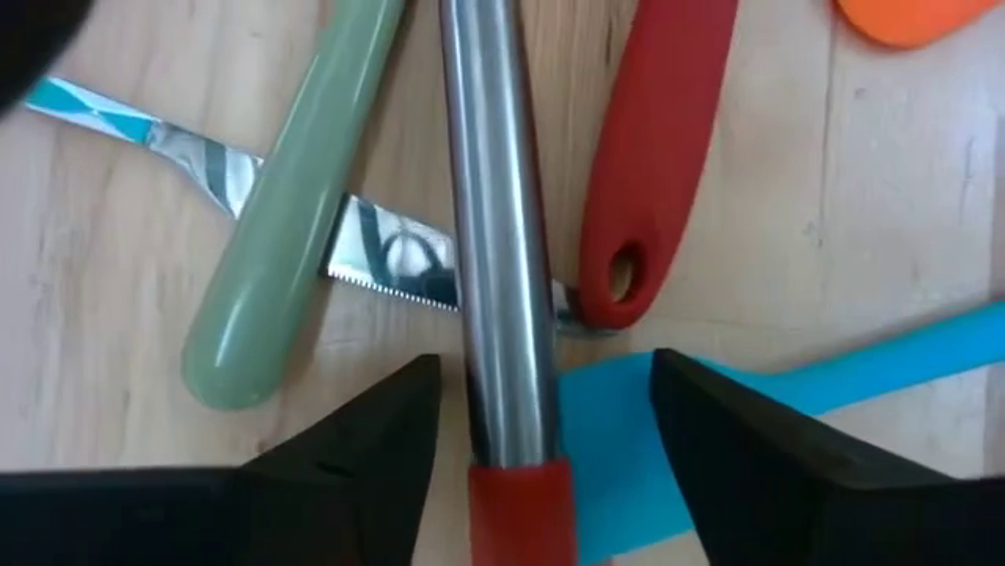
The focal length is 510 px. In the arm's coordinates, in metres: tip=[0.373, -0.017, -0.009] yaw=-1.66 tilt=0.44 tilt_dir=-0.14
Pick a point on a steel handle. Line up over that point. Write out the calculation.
Steel handle: pixel (493, 236)
Spot straight below the gripper: (552, 376)
Offset right in the image: about -0.012 m
Offset up in the image: about 0.026 m
Image right, in the arm's axes = (cos(yaw), sin(yaw)) = (cos(-1.66), sin(-1.66)) = (-0.089, -0.996)
Image up, in the arm's axes = (-sin(yaw), cos(yaw)) = (0.996, -0.089)
Move = offset right * image right + offset up * image up = -0.012 * (-0.089, -0.996) + 0.026 * (0.996, -0.089) = (0.027, 0.010) m
Target = tip + move = (0.373, -0.017) + (0.027, 0.010) = (0.400, -0.007) m
Distance to move = sqrt(0.027^2 + 0.010^2) = 0.029 m
Already lined up (within 0.02 m)? 0.029 >= 0.02, so no
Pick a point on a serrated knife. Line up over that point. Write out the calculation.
Serrated knife: pixel (379, 258)
Spot straight below the gripper: (552, 376)
Offset right in the image: about -0.036 m
Offset up in the image: about 0.025 m
Image right, in the arm's axes = (cos(yaw), sin(yaw)) = (cos(-1.66), sin(-1.66)) = (-0.089, -0.996)
Image up, in the arm's axes = (-sin(yaw), cos(yaw)) = (0.996, -0.089)
Move = offset right * image right + offset up * image up = -0.036 * (-0.089, -0.996) + 0.025 * (0.996, -0.089) = (0.028, 0.034) m
Target = tip + move = (0.373, -0.017) + (0.028, 0.034) = (0.401, 0.017) m
Distance to move = sqrt(0.028^2 + 0.034^2) = 0.044 m
Already lined up (within 0.02 m)? 0.044 >= 0.02, so no
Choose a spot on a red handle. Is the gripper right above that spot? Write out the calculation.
Red handle: pixel (652, 156)
Spot straight below the gripper: (552, 376)
Offset right in the image: about 0.020 m
Offset up in the image: about 0.045 m
Image right, in the arm's axes = (cos(yaw), sin(yaw)) = (cos(-1.66), sin(-1.66)) = (-0.089, -0.996)
Image up, in the arm's axes = (-sin(yaw), cos(yaw)) = (0.996, -0.089)
Move = offset right * image right + offset up * image up = 0.020 * (-0.089, -0.996) + 0.045 * (0.996, -0.089) = (0.043, -0.024) m
Target = tip + move = (0.373, -0.017) + (0.043, -0.024) = (0.416, -0.041) m
Distance to move = sqrt(0.043^2 + (-0.024)^2) = 0.049 m
Lined up (within 0.02 m)? 0.049 >= 0.02, so no
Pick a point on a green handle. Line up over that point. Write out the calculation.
Green handle: pixel (299, 222)
Spot straight below the gripper: (552, 376)
Offset right in the image: about -0.052 m
Offset up in the image: about 0.032 m
Image right, in the arm's axes = (cos(yaw), sin(yaw)) = (cos(-1.66), sin(-1.66)) = (-0.089, -0.996)
Image up, in the arm's axes = (-sin(yaw), cos(yaw)) = (0.996, -0.089)
Move = offset right * image right + offset up * image up = -0.052 * (-0.089, -0.996) + 0.032 * (0.996, -0.089) = (0.036, 0.049) m
Target = tip + move = (0.373, -0.017) + (0.036, 0.049) = (0.409, 0.032) m
Distance to move = sqrt(0.036^2 + 0.049^2) = 0.061 m
Already lined up (within 0.02 m)? 0.061 >= 0.02, so no
